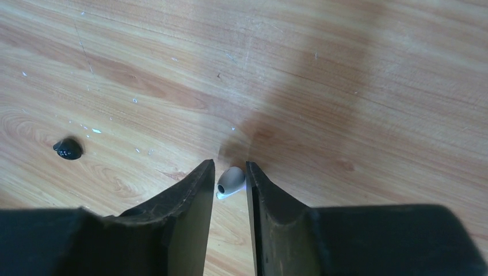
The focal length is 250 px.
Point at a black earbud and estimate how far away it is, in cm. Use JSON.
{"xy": [68, 149], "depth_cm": 19.7}
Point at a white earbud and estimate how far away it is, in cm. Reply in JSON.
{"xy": [231, 180], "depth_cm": 15.0}
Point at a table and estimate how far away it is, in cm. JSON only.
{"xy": [345, 69], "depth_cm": 10.8}
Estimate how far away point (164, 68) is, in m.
0.14
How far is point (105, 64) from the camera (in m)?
0.15
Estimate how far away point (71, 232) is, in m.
0.03
